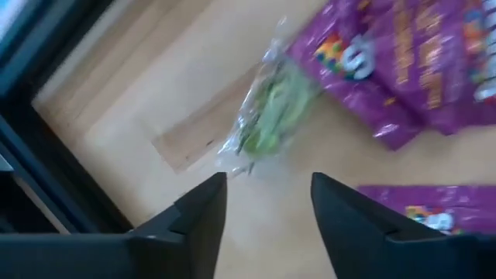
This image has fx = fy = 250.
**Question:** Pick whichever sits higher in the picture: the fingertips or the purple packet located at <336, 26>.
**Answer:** In the picture, the purple packet located at <336, 26> appears higher than the fingertips.

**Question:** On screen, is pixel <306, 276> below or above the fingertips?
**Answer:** Pixel <306, 276> appears below the fingertips in the image.

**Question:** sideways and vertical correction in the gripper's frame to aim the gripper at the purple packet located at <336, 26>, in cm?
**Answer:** In gripper coordinates, pointing the fingers straight at the purple packet located at <336, 26> calls for a shift of 2.6 centimetres right and 6.5 centimetres up.

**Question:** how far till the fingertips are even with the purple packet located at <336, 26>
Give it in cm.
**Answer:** In the pointing direction, the distance still to close between the jaws and the purple packet located at <336, 26> is 1.7 centimetres.

